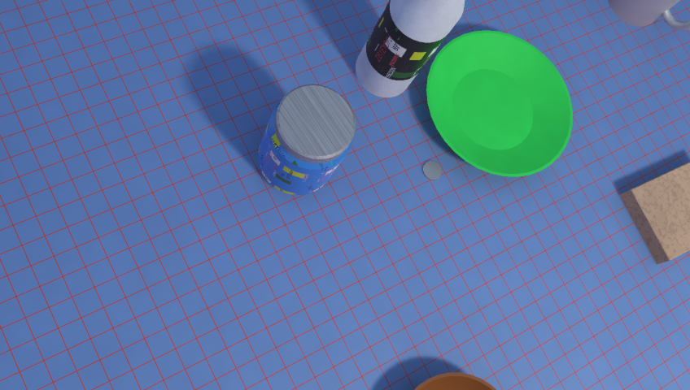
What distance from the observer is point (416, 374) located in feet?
2.070

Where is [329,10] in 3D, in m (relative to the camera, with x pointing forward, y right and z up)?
(0.720, -0.016, 0.193)

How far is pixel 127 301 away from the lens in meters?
0.587

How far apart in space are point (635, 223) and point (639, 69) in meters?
0.192

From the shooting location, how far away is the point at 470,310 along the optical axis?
66.2cm

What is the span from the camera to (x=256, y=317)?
2.002 feet

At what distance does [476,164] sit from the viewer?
68.4cm

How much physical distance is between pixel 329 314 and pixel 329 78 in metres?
0.238

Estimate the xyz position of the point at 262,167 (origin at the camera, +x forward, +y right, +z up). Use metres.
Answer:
(0.636, -0.076, 0.025)

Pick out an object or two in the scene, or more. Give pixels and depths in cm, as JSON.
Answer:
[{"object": "plate", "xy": [500, 103], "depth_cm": 73.4}, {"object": "coin", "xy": [432, 170], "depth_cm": 69.3}]

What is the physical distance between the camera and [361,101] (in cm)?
69.9

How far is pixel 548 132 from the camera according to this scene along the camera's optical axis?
72.9cm

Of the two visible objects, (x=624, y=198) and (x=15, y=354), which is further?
(x=624, y=198)

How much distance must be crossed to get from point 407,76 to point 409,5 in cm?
10.4

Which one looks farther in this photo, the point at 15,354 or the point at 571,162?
the point at 571,162

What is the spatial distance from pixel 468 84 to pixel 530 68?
74mm

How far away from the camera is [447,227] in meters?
0.681

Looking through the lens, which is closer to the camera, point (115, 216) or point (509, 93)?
point (115, 216)
